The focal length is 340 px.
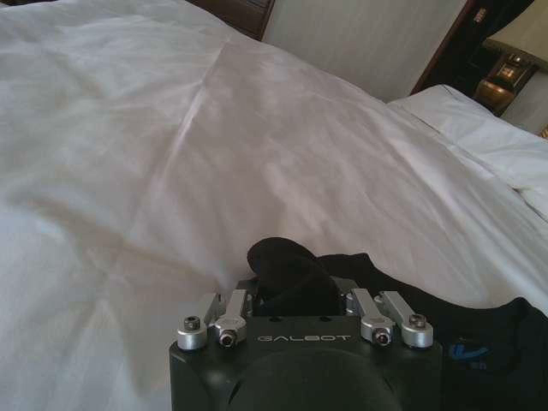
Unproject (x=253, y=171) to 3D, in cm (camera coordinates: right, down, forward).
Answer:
(-2.2, -3.7, 32.9)

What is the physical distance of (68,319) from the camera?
0.473 ft

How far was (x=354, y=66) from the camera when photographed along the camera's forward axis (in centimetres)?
310.6

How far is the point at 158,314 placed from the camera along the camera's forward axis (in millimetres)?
165

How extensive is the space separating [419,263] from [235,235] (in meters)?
0.19

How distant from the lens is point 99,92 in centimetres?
34.8

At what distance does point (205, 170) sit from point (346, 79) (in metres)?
3.19

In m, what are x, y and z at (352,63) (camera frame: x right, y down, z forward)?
(0.698, -1.337, 3.089)

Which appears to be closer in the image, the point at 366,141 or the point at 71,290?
the point at 71,290

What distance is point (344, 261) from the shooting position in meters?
0.26

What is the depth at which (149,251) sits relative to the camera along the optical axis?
0.19 m

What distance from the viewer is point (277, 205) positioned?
0.986ft

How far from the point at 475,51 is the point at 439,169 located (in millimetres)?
3021

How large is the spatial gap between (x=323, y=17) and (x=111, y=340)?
3226 millimetres

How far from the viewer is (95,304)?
0.503 feet

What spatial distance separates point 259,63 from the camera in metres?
0.77

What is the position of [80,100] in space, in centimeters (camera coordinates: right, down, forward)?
(-18.1, -10.1, 31.0)

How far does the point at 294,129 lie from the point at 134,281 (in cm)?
37.3

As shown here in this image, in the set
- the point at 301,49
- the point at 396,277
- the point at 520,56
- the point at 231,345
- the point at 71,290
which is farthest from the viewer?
the point at 301,49

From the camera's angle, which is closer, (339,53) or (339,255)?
(339,255)

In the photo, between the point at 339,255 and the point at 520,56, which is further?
the point at 520,56

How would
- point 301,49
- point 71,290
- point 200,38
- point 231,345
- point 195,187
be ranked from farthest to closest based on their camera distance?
1. point 301,49
2. point 200,38
3. point 195,187
4. point 71,290
5. point 231,345

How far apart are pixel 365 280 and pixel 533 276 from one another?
0.964 ft
